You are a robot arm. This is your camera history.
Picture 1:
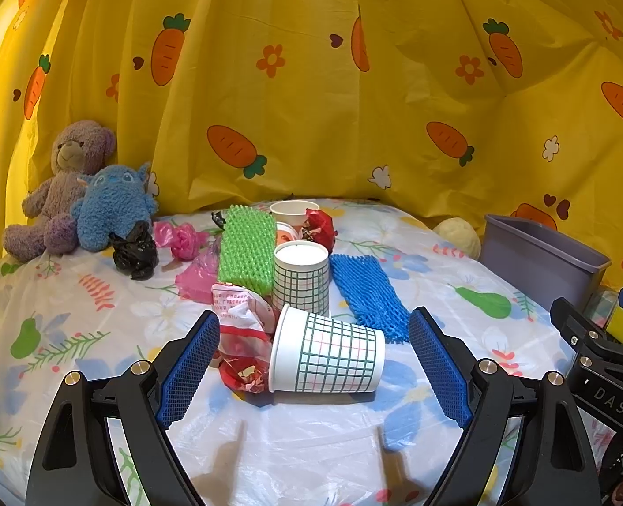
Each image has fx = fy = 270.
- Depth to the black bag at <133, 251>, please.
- approx. 34.0 cm
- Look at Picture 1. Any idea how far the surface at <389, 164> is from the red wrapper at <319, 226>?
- approx. 36.6 cm
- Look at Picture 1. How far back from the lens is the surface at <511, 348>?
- approx. 21.5 cm
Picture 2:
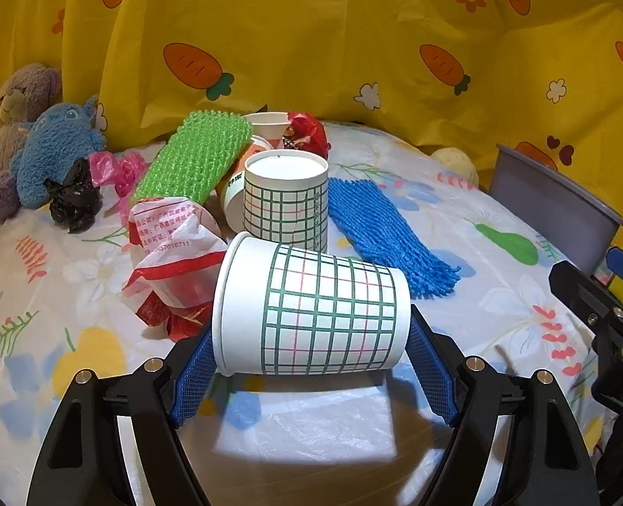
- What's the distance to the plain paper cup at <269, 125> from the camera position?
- approx. 23.9 cm
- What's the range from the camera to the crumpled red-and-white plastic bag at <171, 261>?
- approx. 10.6 cm
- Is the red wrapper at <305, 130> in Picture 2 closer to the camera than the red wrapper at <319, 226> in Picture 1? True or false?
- true
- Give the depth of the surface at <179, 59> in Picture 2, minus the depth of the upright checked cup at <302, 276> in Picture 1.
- 12.9 cm
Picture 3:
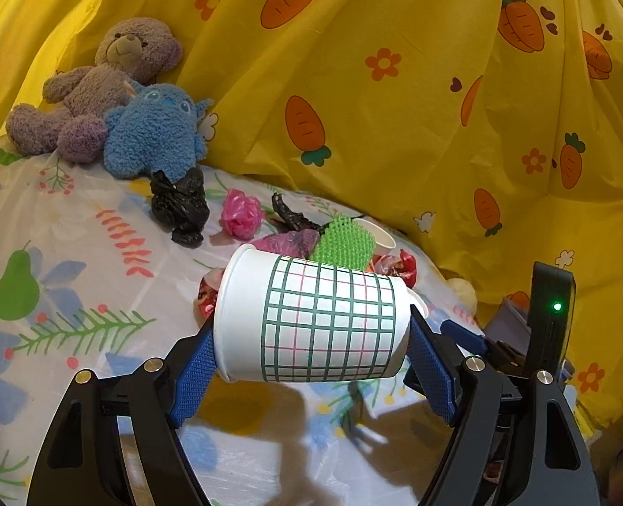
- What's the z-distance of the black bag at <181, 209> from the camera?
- approx. 29.2 cm
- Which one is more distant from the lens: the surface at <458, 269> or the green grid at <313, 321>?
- the surface at <458, 269>
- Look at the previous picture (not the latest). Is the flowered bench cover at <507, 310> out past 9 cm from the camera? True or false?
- true
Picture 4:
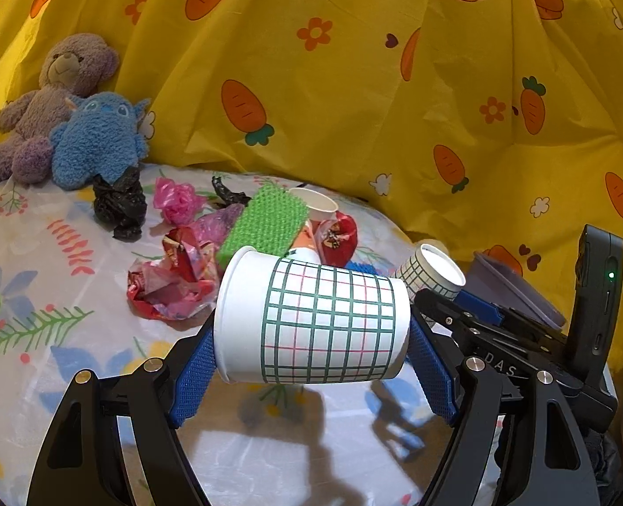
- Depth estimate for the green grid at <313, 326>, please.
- approx. 9.8 cm
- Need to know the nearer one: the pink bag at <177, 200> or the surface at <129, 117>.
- the pink bag at <177, 200>
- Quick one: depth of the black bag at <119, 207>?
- approx. 26.5 cm
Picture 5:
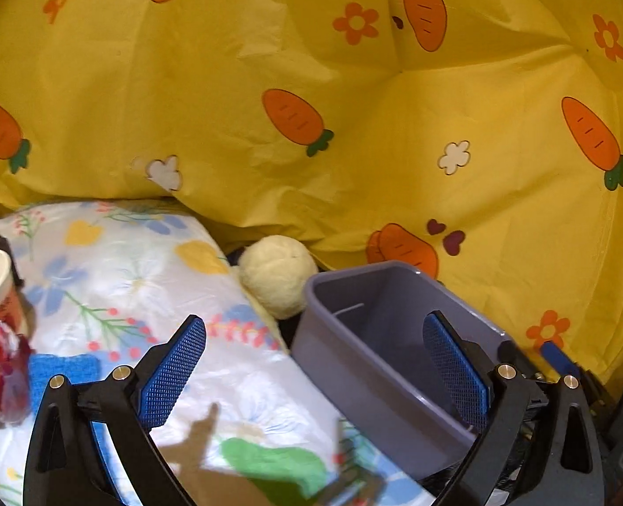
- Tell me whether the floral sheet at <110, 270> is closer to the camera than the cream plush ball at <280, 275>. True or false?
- true
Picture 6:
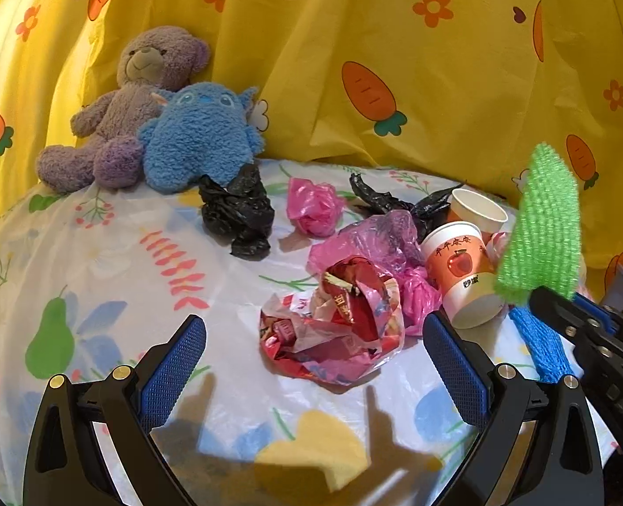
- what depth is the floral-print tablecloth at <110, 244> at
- approx. 23.0 cm
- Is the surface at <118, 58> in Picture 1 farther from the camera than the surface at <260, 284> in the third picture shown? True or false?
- true
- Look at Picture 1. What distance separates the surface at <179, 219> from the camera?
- approx. 52.3 cm
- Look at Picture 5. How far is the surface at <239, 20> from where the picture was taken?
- approx. 29.7 cm
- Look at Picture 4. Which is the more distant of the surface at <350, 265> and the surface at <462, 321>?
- the surface at <350, 265>
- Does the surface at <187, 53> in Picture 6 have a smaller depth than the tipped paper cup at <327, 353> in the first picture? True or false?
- false
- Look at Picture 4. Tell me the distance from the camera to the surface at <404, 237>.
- approx. 55.9 cm
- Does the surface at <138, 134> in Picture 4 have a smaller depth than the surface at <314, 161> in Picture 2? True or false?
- false
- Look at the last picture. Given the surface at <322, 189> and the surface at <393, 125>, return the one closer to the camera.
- the surface at <322, 189>
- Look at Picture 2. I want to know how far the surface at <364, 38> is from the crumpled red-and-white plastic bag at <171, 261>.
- approx. 48.9 cm
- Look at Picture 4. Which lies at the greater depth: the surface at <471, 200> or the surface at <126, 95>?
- the surface at <471, 200>
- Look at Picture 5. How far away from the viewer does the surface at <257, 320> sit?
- approx. 28.3 cm
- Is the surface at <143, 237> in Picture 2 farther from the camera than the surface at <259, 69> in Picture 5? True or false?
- false
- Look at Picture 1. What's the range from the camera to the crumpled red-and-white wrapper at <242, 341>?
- approx. 17.6 cm
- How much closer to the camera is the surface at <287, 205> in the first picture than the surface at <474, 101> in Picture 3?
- 10.8 cm
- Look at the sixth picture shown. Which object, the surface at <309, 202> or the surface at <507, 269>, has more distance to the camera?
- the surface at <309, 202>
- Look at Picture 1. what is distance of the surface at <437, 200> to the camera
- approx. 67.7 cm
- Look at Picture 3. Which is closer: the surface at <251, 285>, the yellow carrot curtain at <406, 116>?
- the surface at <251, 285>
